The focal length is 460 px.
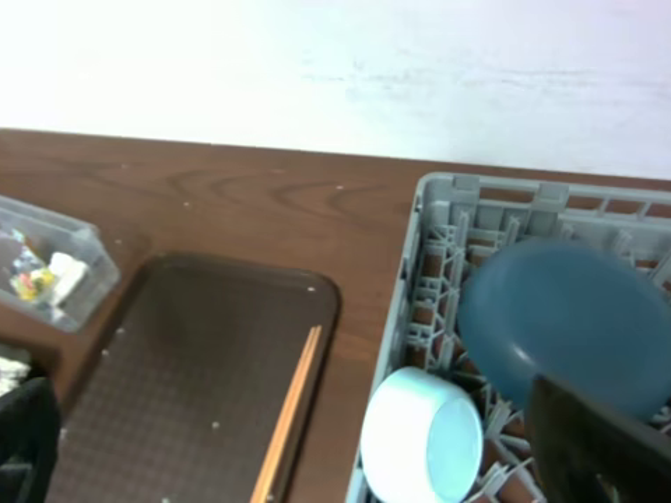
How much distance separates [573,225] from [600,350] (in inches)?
7.49

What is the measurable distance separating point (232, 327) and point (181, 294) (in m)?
0.10

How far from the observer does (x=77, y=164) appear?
82.4 cm

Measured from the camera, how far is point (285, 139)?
2.485ft

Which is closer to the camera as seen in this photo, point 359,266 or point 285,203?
point 359,266

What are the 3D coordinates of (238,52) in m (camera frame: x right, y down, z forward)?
(-0.142, -0.290, 0.647)

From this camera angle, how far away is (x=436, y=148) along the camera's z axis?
697mm

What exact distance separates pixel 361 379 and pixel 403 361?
2.02 inches

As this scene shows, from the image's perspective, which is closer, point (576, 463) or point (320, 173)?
point (576, 463)

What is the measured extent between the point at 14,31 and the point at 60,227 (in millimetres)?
384

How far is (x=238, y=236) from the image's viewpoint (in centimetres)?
66.6

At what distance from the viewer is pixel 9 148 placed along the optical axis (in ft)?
2.91

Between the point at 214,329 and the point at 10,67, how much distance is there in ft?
2.17

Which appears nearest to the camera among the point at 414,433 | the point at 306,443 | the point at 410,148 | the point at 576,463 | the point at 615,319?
the point at 576,463

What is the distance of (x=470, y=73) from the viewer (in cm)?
59.2

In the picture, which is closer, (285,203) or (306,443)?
(306,443)

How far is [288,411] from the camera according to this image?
0.50m

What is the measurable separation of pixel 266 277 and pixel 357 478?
30.7 centimetres

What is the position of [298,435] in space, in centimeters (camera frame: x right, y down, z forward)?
(-4.0, 19.5, 48.0)

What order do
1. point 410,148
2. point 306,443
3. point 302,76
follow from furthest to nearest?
1. point 410,148
2. point 302,76
3. point 306,443

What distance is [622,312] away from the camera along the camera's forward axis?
0.43m

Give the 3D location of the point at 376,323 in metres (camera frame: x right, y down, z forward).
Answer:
(0.049, 0.087, 0.557)

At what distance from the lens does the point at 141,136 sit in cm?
84.4
